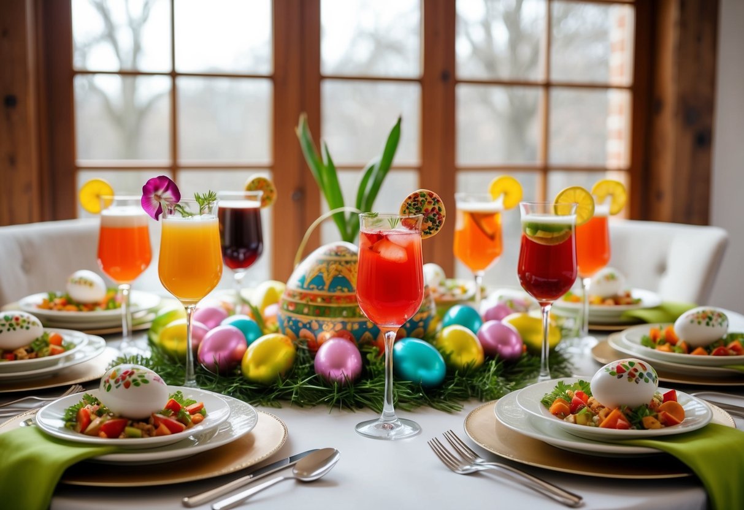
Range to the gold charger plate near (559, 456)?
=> 1.10 m
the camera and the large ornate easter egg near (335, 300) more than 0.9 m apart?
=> Yes
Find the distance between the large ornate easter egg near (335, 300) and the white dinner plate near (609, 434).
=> 0.43 m
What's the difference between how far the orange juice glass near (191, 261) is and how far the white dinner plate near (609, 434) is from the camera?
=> 0.27 m
